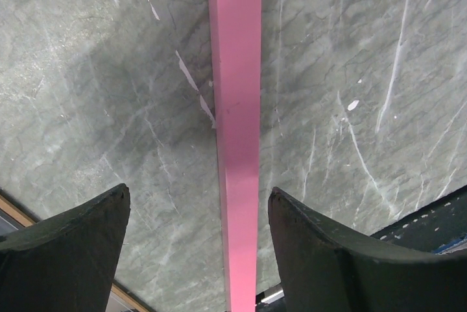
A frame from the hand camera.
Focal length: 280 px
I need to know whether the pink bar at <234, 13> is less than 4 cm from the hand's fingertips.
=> No.
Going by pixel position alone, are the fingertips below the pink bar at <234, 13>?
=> Yes.
